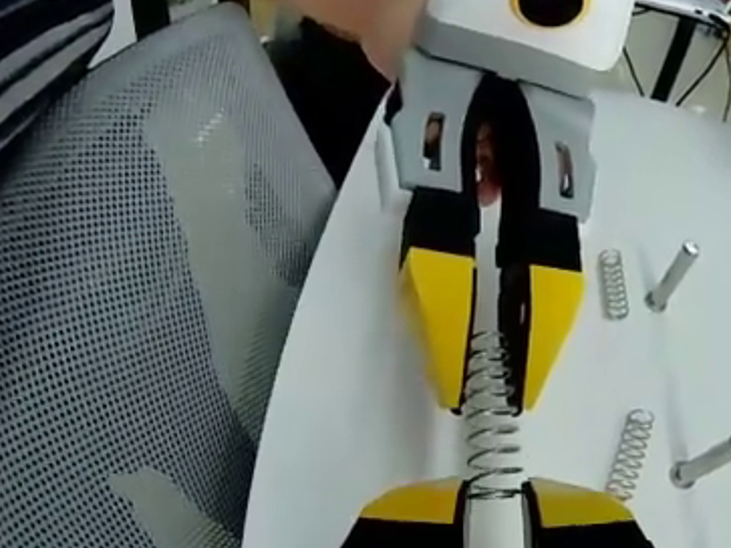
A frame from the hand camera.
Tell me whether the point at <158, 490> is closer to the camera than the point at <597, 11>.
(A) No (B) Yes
A
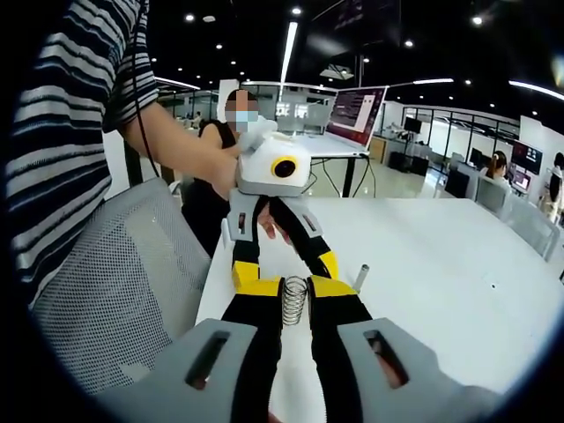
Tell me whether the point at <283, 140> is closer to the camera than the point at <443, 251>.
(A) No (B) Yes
B
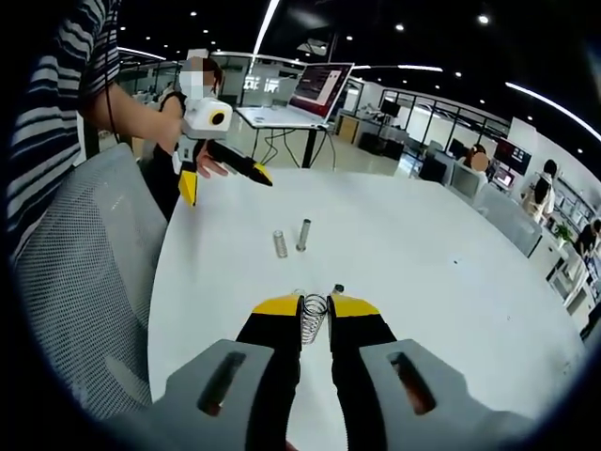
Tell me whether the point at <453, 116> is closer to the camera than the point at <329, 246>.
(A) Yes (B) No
B
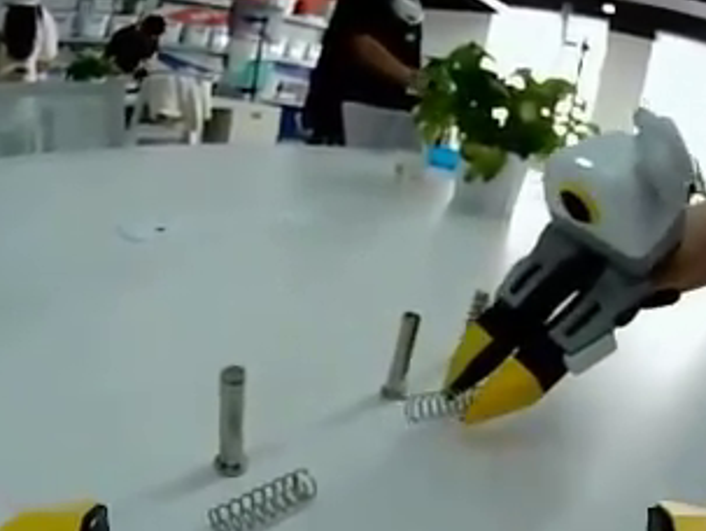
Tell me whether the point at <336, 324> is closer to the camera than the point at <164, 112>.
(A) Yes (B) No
A
